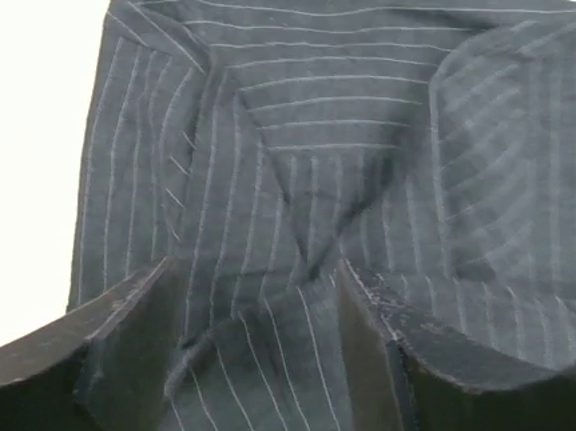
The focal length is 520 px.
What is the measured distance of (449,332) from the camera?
9.2cm

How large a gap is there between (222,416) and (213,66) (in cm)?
16.6

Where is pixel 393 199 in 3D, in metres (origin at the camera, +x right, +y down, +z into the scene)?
(0.047, -0.007, 0.235)

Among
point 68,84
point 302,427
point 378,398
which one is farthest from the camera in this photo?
point 68,84

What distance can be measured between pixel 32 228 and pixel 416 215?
0.629 feet

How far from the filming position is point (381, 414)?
0.265 ft

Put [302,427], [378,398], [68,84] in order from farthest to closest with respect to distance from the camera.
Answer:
[68,84] > [302,427] > [378,398]

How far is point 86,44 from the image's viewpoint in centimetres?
28.4

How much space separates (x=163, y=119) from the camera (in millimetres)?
253

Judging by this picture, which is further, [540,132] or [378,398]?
[540,132]

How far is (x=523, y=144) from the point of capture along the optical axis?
259 mm

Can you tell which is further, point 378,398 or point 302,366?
point 302,366

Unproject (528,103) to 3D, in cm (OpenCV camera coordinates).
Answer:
(12.0, -5.6, 26.3)

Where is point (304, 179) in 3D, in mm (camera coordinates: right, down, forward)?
(8, -18, 254)

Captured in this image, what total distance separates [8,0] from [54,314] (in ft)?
0.587

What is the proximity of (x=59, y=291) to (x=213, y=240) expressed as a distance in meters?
0.087

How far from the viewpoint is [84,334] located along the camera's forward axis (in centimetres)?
8.9

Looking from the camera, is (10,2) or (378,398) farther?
(10,2)

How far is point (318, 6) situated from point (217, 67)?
63 mm

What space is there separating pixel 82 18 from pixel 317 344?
21.7 cm

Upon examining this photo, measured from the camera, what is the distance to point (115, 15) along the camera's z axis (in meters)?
0.270

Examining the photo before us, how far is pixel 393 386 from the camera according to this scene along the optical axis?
0.236 ft

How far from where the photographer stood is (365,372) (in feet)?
0.308
